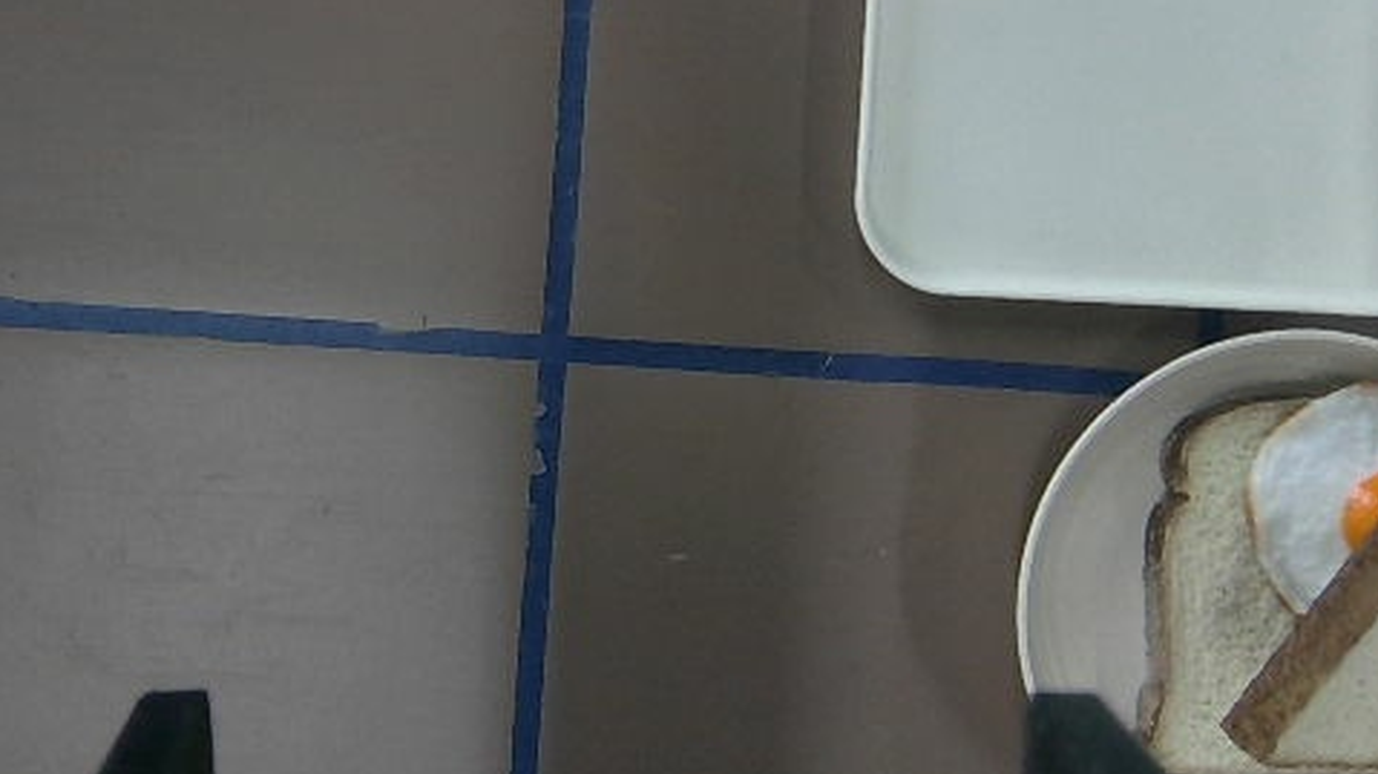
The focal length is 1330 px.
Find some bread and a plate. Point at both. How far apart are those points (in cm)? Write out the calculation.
Bread: pixel (1218, 622), depth ≈ 47.3 cm
Plate: pixel (1083, 556), depth ≈ 48.4 cm
Gap in the image plane ≈ 4.8 cm
Depth gap = 48.4 - 47.3 = 1.1 cm
Distance = √(gap in the image plane² + depth gap²) = √(4.8² + 1.1²) = 4.9 cm
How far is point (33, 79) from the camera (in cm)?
47.8
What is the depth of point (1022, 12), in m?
0.482
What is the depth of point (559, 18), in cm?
48.0
